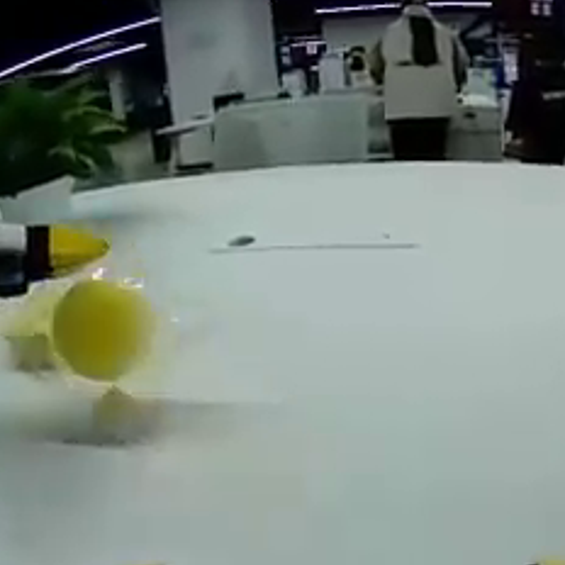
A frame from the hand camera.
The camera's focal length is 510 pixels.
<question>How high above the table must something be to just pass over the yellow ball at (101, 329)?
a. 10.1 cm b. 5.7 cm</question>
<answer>a</answer>
